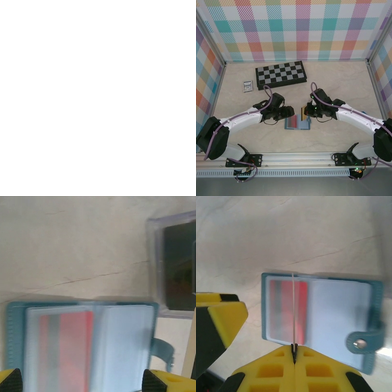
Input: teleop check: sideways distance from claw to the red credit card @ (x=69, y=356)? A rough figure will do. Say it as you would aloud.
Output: Left one centimetre.
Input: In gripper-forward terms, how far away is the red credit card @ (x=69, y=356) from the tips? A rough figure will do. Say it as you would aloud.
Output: Six centimetres.
